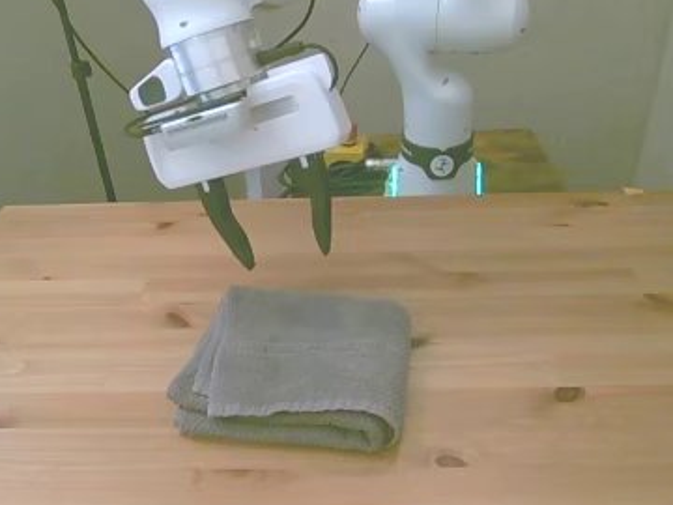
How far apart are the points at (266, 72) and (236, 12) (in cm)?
5.6
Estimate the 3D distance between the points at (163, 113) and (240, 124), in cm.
7.3
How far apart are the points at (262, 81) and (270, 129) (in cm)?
4.3
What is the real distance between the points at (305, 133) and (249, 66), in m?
0.076
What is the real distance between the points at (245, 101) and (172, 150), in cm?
9.6
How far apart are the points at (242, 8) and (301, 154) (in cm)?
13.7
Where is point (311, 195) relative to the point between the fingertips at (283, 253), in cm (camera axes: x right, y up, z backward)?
2.9, 5.4, 5.0
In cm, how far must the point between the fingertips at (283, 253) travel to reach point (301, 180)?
8.8
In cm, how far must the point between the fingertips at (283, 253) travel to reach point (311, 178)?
9.2
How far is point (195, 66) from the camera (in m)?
0.633
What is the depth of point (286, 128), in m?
0.655
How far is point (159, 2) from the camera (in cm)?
62.3
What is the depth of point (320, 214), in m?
0.699
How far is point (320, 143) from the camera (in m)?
0.649
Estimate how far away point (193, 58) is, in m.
0.631
